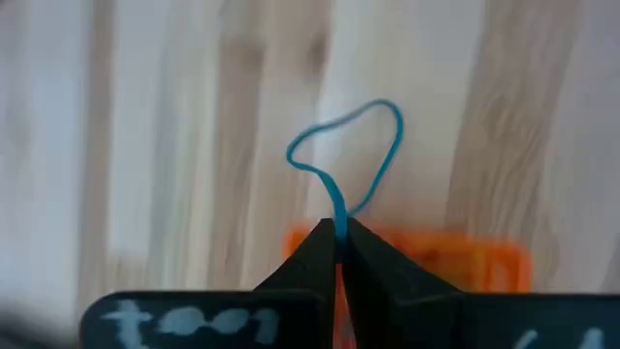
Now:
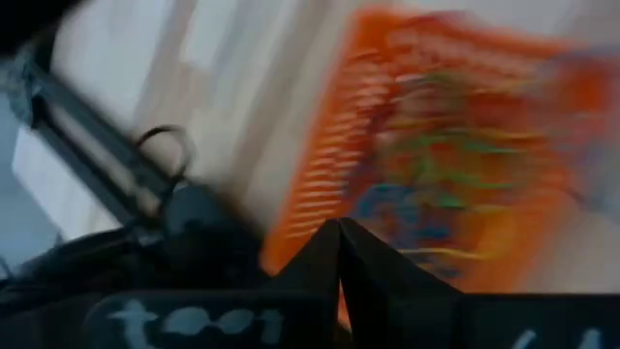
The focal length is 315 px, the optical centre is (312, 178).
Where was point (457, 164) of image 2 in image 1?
hidden
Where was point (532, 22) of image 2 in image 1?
[429, 166]
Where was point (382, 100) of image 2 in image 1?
hidden
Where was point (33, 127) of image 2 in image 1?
out of view
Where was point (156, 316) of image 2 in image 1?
on the gripper
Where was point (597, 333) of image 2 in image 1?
on the gripper
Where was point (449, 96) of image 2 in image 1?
hidden
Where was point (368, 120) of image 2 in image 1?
hidden
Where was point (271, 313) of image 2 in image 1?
on the gripper
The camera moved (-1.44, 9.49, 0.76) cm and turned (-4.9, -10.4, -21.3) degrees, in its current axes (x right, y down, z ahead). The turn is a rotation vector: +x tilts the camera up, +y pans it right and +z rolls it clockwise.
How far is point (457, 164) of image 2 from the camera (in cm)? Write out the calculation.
Match in image 1: hidden, so can't triangulate
Estimated depth ≈ 18.4 cm
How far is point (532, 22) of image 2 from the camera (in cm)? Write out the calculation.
Match in image 1: (429, 166)
Lens distortion: small
Corrected for the turn = (429, 166) rotated by (4.9, 10.4, 21.3) degrees = (500, 196)
Parallax in y = 196 - 22 = 174 px
Pixels from centre = 196 - 178 = 18 px
Depth = (focal length * move down - pixels from centre * move ahead) / parallax = (315 * 9.49 - 18 * 0.76) / 174 = (2989.35 - 13.68) / 174 = 2975.67 / 174 = 17.1 cm
